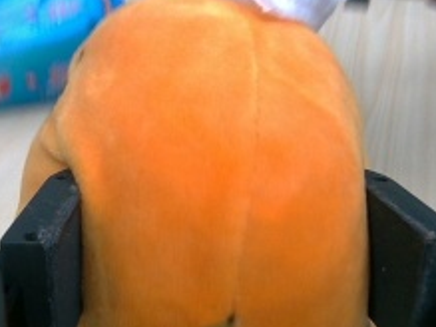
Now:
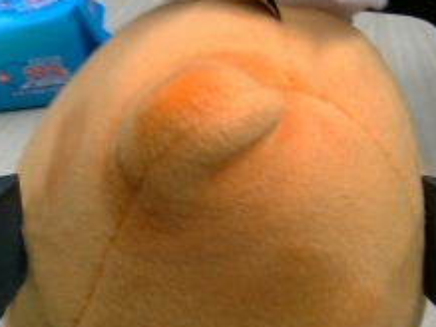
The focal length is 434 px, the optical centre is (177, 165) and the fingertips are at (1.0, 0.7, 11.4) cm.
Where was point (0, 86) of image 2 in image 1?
[29, 86]
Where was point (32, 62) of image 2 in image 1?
[56, 65]
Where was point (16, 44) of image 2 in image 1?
[42, 50]
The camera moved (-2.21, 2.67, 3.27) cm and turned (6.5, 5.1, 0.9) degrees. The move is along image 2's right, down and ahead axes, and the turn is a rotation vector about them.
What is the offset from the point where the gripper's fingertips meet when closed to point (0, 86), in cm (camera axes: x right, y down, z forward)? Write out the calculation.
Match in image 1: (29, 86)
Lens distortion: small
Without the rotation = (29, 86) rotated by (-6.5, -5.1, -0.9) degrees = (-14, 137)
Shift in y = 137 − 86 = 51 px
Pixels from centre = 137 − 165 = -28 px
Depth = (focal length × move down − pixels from centre × move ahead) ÷ shift = (434 × 2.67 − (-28) × 3.27) ÷ 51 = (1158.78 − (-91.56)) ÷ 51 = 1250.34 ÷ 51 = 24.5 cm
Right of the camera = (x − centre x) × depth ÷ focal length = (0 − 177) × 24.5 ÷ 434 = -10.0 cm
Down from the camera = (y − centre y) × depth ÷ focal length = (86 − 165) × 24.5 ÷ 434 = -4.5 cm
Offset = (right, down, depth) − fingertips = (-10.0, -4.5, 24.5) − (1.0, 0.7, 11.4) = (-11.0, -5.2, 13.1) cm
If I closed now, would that point be between the fingertips? no
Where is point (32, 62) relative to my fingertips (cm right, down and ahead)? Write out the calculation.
Match in image 1: (56, 65)
Lens distortion: small
Without the rotation = (56, 65) rotated by (-6.5, -5.1, -0.9) degrees = (15, 116)
Shift in y = 116 − 62 = 54 px
Pixels from centre = 116 − 165 = -49 px
Depth = (focal length × move down − pixels from centre × move ahead) ÷ shift = (434 × 2.67 − (-49) × 3.27) ÷ 54 = (1158.78 − (-160.23)) ÷ 54 = 1319.01 ÷ 54 = 24.4 cm
Right of the camera = (x − centre x) × depth ÷ focal length = (32 − 177) × 24.4 ÷ 434 = -8.2 cm
Down from the camera = (y − centre y) × depth ÷ focal length = (62 − 165) × 24.4 ÷ 434 = -5.8 cm
Offset = (right, down, depth) − fingertips = (-8.2, -5.8, 24.4) − (1.0, 0.7, 11.4) = (-9.2, -6.5, 13.0) cm
If I closed now, would that point be between the fingertips? no
